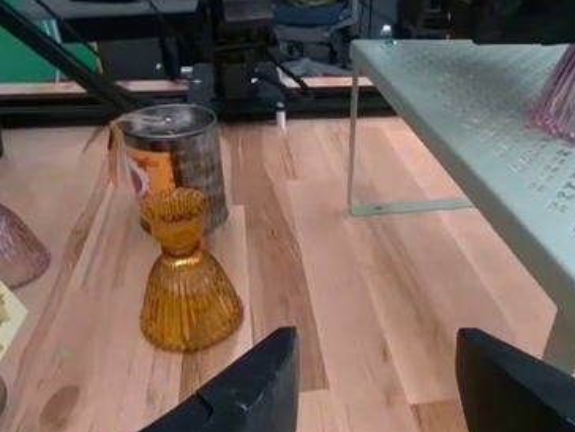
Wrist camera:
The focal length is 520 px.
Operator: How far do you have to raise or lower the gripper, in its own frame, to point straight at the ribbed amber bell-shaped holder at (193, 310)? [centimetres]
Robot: down: 8.8 centimeters
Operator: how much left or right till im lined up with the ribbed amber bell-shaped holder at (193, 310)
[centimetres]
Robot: left: 10.5 centimeters
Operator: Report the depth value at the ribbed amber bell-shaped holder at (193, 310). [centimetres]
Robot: 32.7 centimeters
